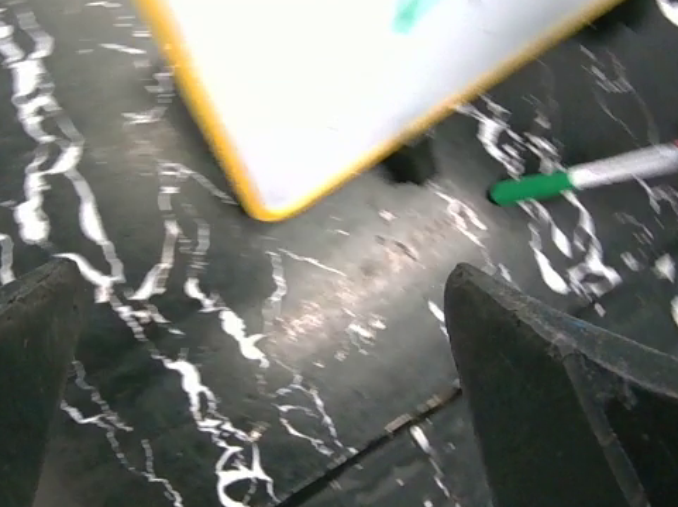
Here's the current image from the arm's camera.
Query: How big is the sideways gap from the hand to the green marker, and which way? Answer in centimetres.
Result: Right: 21.5 cm.
